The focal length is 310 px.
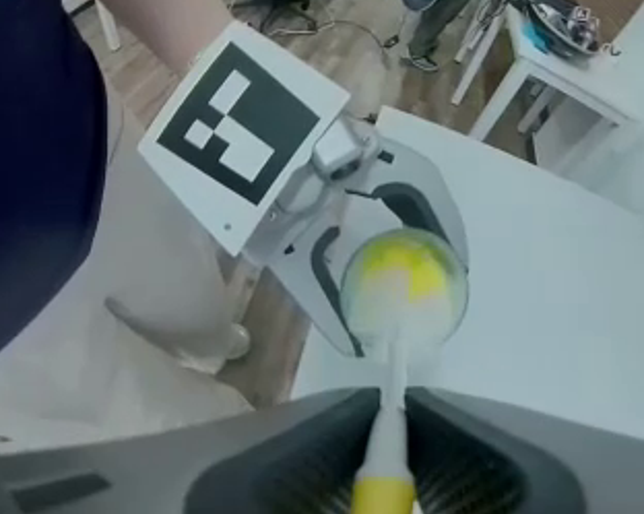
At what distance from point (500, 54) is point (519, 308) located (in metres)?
2.696

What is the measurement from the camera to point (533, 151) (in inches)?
62.95

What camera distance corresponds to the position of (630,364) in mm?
339

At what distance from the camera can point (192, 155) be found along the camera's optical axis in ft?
0.413

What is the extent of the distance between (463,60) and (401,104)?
929mm

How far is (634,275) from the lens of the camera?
16.10 inches

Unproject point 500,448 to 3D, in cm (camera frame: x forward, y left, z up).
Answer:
(5.8, -3.8, -4.5)

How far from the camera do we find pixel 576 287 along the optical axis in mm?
389

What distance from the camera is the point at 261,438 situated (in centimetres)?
7.1

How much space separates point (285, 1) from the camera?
6.414 ft

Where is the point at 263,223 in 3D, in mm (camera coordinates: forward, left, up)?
(171, 32, 18)

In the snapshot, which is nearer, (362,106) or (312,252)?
(312,252)

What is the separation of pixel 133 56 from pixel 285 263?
2.337 meters

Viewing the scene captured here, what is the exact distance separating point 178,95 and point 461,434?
15.3 centimetres

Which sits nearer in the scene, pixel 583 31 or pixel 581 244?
pixel 581 244

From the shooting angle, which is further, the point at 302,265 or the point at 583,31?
the point at 583,31

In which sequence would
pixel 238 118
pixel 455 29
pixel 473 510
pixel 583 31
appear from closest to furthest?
pixel 473 510
pixel 238 118
pixel 583 31
pixel 455 29

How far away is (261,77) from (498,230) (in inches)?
16.46

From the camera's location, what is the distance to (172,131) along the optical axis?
120 mm

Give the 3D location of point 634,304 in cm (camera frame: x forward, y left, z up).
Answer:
(38.4, -54.7, -9.9)

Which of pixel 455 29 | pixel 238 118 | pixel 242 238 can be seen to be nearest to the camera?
pixel 238 118

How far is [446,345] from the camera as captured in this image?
34.4 cm

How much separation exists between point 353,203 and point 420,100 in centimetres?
173.7
